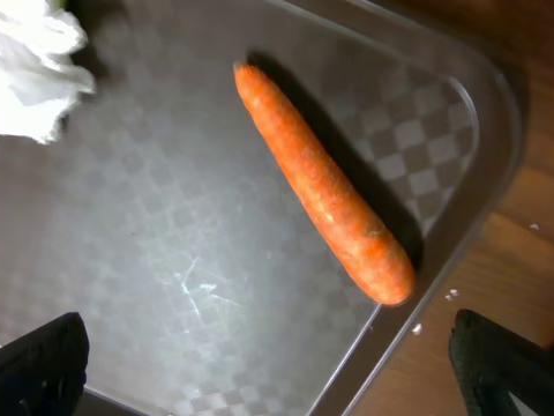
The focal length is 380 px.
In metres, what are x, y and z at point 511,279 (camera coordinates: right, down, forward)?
(0.124, 0.037, 0.202)

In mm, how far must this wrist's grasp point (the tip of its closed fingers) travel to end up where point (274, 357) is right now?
149

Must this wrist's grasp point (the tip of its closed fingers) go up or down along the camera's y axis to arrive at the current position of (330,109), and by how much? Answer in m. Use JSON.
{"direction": "up", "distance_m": 0.082}

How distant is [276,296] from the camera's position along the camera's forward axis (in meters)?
0.22

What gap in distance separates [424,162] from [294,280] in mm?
92

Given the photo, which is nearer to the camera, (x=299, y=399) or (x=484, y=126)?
(x=484, y=126)

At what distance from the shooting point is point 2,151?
0.672 ft

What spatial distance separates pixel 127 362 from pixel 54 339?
0.19 metres

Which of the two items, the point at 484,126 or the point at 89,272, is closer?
the point at 484,126

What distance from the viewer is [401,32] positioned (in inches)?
6.63

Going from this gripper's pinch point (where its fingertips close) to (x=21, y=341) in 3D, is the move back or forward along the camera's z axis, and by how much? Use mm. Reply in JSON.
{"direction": "back", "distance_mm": 20}

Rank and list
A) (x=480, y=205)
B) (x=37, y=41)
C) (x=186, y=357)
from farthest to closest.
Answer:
(x=186, y=357), (x=480, y=205), (x=37, y=41)

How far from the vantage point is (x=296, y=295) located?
8.51 inches

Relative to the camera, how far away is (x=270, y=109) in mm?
168

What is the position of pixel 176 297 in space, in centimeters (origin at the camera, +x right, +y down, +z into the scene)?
(-6.1, 5.4, 22.5)

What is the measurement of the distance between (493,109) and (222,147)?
0.13 m

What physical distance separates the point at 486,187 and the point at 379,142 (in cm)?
5.7

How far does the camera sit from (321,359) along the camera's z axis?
9.00 inches

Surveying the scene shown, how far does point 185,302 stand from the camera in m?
0.23

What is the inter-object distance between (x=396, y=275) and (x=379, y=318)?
0.153 feet

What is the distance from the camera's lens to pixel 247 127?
0.19 meters

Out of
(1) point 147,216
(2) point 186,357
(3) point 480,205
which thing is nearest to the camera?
(3) point 480,205

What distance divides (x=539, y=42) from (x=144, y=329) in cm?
25.8

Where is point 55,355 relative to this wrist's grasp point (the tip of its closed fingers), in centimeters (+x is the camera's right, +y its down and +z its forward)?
(-4.5, -0.1, -1.4)

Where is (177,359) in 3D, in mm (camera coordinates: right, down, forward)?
(-65, 99, 240)

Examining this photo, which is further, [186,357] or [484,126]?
[186,357]

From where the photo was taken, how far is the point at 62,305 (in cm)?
23.6
